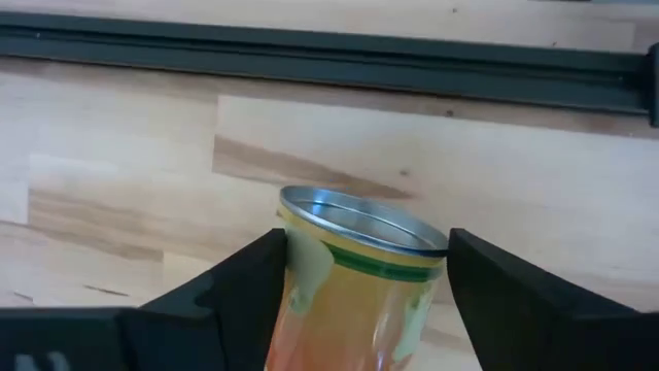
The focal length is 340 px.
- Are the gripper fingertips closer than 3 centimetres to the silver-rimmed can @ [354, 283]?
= Yes
